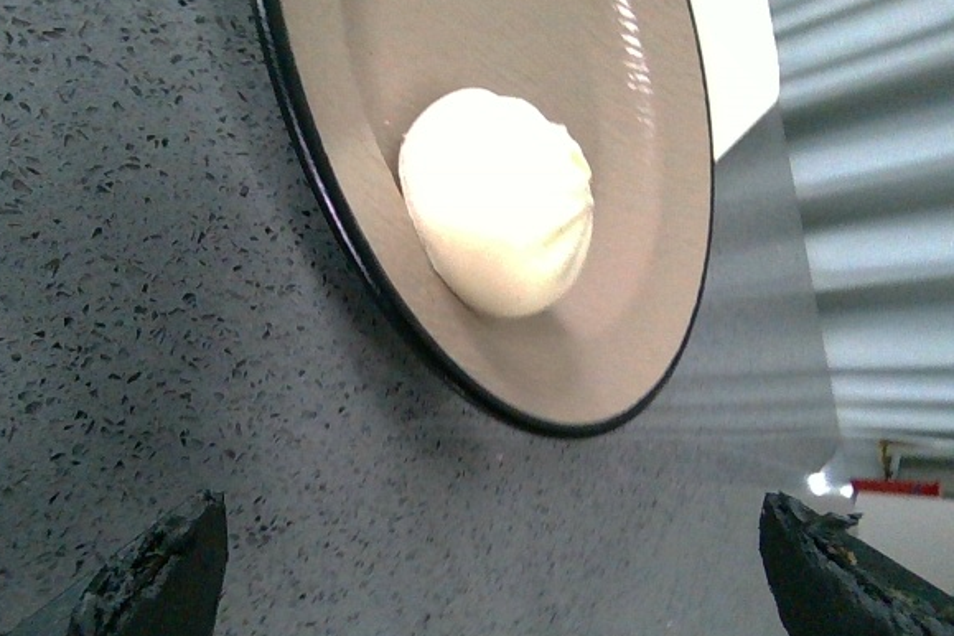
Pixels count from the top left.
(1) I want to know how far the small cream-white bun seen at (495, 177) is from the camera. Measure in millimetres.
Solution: 148 mm
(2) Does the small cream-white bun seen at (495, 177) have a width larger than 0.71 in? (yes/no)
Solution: yes
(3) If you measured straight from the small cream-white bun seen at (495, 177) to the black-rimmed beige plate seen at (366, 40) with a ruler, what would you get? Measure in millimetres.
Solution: 66 mm
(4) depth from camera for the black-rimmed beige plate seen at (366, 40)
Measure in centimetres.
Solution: 18.0 cm
